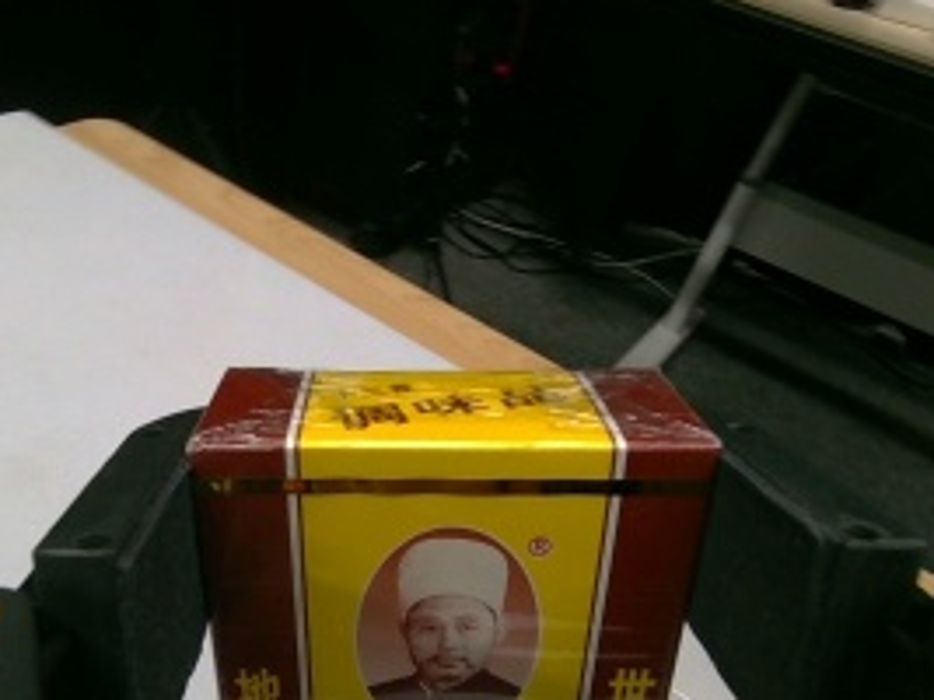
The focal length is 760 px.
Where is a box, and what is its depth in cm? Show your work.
Position in the image: (453, 512)
Edges: (210, 595), (685, 600)
Size in pixels = √((685 − 210)² + (600 − 595)²) = 475 px
Real size ≈ 5.6 cm
Depth = focal length × real size ÷ size in pixels = 760 × 5.6 ÷ 475 = 9.0 cm
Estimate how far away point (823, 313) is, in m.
1.901
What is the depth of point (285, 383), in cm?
9.8
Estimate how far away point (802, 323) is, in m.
1.881
